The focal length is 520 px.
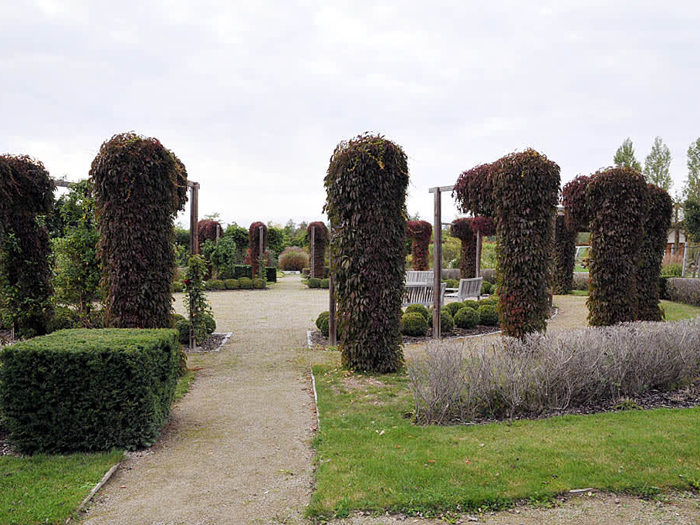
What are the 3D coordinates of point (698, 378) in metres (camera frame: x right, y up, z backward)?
(3.99, -1.33, -5.80)

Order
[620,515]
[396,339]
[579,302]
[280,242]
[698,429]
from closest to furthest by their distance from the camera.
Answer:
[620,515] < [698,429] < [396,339] < [579,302] < [280,242]

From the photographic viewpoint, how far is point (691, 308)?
13484 millimetres

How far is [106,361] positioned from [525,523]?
309 cm

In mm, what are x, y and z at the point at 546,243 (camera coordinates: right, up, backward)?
(2708, 261, -7052)

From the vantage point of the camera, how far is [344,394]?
5.70m

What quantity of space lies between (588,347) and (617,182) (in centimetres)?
396

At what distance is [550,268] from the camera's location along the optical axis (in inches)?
283

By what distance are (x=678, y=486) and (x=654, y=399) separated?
7.25ft

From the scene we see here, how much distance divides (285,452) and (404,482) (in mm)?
1096

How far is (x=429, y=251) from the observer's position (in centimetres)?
2350

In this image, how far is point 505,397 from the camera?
4.67m

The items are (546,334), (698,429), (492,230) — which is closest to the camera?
(698,429)

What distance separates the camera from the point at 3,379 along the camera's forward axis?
391cm

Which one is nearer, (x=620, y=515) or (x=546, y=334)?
(x=620, y=515)

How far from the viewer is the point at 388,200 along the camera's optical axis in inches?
264

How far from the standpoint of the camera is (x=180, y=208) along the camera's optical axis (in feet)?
23.6

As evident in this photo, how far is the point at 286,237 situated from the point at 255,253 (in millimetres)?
16780

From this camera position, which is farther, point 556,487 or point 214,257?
point 214,257

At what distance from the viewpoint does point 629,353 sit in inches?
202

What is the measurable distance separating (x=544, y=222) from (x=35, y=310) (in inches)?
312

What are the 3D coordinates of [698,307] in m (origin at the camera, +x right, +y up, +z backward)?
(9.42, -1.22, -13.65)
